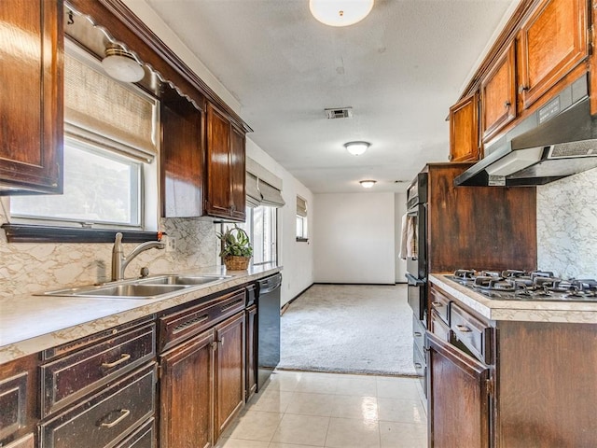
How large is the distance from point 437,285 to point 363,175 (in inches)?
184

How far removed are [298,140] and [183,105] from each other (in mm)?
2034

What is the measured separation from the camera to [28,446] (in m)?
0.85

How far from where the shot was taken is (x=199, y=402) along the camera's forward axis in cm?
168

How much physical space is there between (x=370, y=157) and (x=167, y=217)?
11.4 feet

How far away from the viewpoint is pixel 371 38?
6.98 ft

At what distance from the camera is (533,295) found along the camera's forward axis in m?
1.34

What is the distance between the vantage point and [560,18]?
4.48ft

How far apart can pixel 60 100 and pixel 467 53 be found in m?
2.32

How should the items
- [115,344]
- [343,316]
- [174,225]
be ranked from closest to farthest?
[115,344] < [174,225] < [343,316]

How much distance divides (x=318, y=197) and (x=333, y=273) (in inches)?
79.7

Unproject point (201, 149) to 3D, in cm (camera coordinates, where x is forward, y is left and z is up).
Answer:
(238, 65, 50)

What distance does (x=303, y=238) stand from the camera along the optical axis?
304 inches

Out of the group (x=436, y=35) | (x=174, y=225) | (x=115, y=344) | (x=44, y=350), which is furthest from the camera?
(x=174, y=225)

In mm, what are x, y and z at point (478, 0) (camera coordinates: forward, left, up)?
(1792, -918, 1136)

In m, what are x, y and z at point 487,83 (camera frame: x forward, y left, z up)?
(2.17, -1.17, 0.87)

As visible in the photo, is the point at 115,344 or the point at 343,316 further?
the point at 343,316

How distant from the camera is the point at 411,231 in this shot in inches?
120

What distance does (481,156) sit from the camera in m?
2.33

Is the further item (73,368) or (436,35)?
(436,35)

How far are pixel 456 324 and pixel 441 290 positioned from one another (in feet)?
1.21

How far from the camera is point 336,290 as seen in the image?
7969 millimetres

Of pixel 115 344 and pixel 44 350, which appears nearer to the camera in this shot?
pixel 44 350
